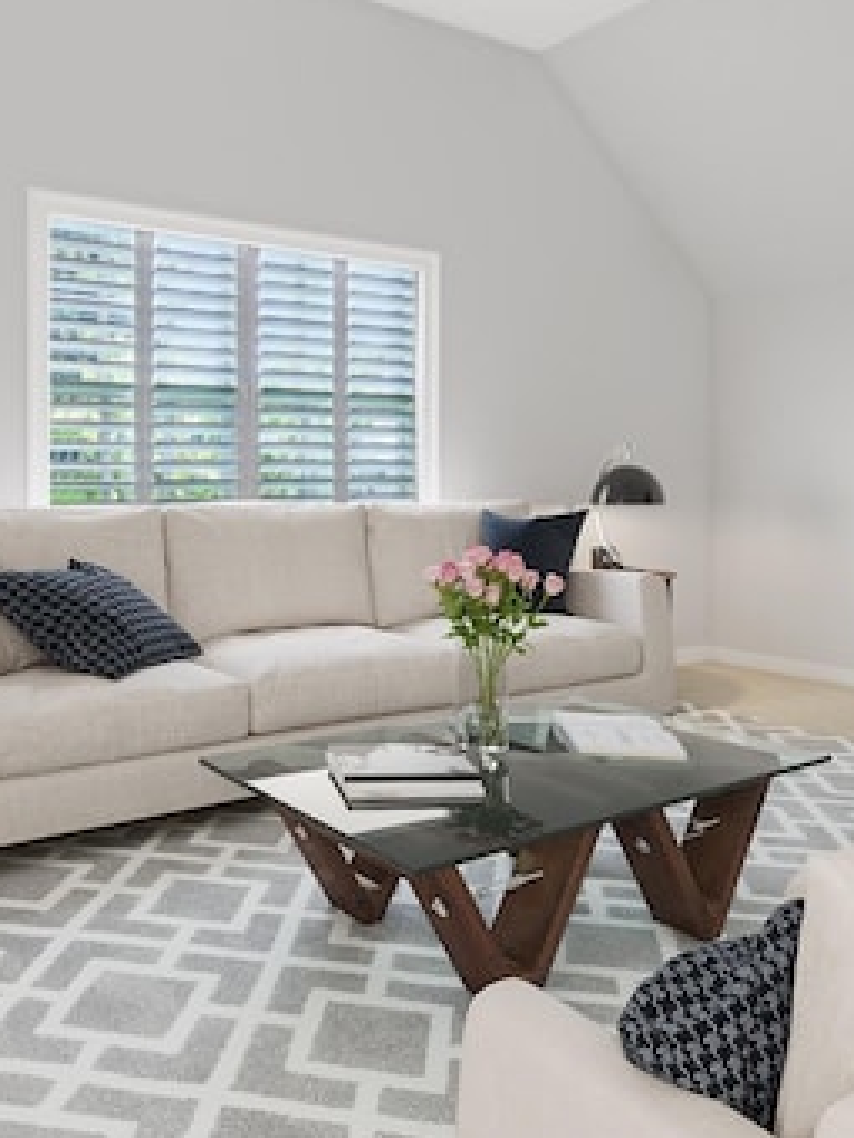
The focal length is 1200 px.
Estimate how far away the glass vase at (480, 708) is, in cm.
282.6
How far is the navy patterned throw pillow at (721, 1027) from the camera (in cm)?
116.7
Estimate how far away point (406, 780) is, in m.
2.678
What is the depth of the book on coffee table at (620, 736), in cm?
304.9
